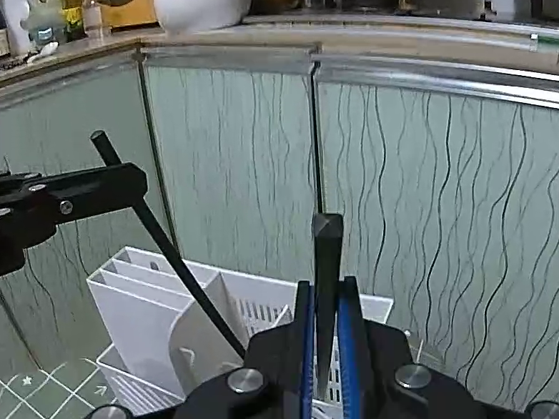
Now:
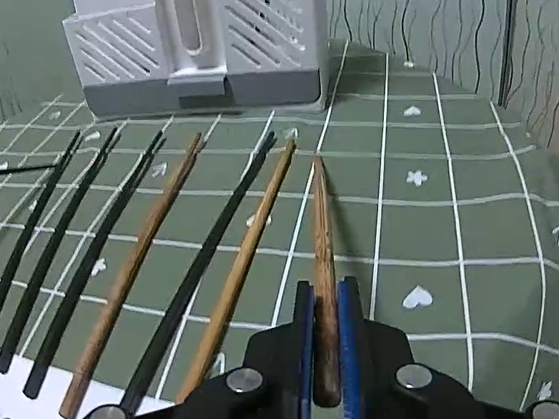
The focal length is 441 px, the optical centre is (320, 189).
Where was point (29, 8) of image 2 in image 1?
hidden
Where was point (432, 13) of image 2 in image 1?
[521, 306]
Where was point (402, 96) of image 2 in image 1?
out of view
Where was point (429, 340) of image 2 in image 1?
out of view
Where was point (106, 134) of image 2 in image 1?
out of view
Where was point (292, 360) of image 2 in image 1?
on the gripper
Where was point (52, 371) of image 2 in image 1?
out of view
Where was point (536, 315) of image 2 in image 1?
out of view
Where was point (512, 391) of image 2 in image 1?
out of view
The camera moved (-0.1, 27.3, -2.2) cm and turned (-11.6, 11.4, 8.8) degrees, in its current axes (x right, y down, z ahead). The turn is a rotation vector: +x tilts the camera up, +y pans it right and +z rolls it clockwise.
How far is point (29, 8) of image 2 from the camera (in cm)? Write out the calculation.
Match in image 1: hidden, so can't triangulate
Depth ≈ 72.7 cm
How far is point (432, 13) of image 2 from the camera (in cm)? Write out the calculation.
Match in image 1: (521, 306)
Lens distortion: too large to triangulate
Depth ≈ 61.2 cm
